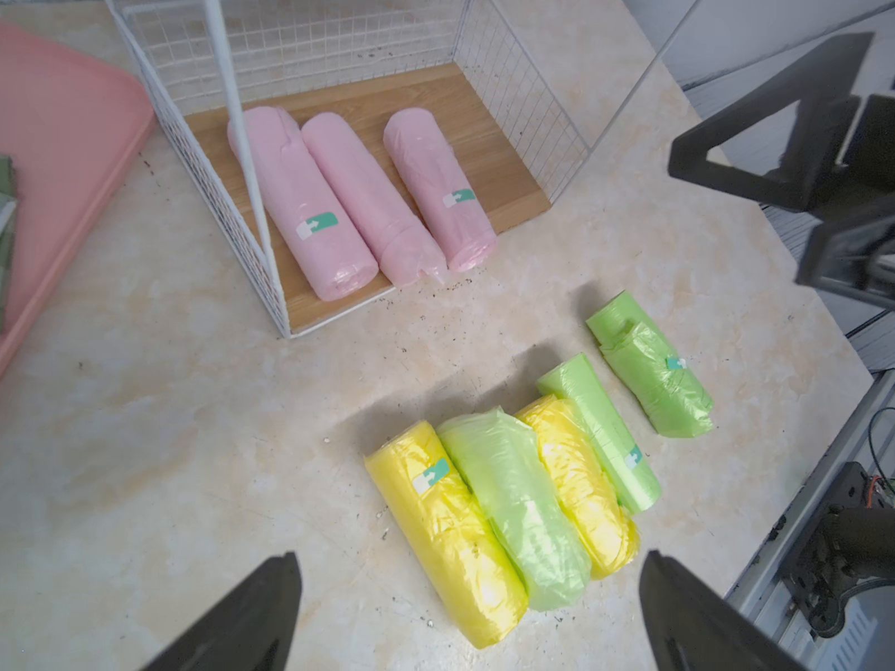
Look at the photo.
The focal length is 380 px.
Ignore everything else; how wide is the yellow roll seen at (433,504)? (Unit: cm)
~4.9 cm
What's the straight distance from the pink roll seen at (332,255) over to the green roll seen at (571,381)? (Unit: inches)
~8.1 in
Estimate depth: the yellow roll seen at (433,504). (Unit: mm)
~241 mm
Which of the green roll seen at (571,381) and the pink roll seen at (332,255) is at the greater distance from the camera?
the green roll
